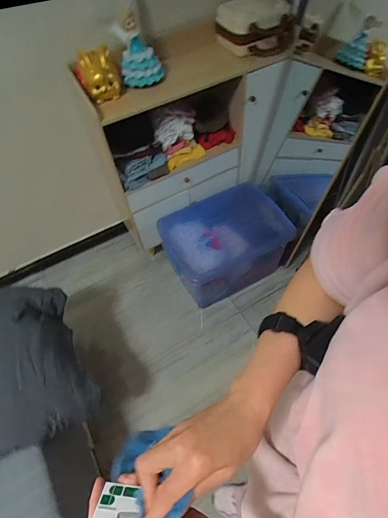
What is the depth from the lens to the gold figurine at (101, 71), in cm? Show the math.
Opposite edges: (91, 50), (108, 101)
Actual size across the view: about 18.0 cm
Size in pixels = sqrt((108 - 91)^2 + (101 - 50)^2) = 54 px
Focal length: about 300 px
Distance from the camera = focal length * actual size / size in pixels = 300 * 18.0 / 54 = 100.0 cm
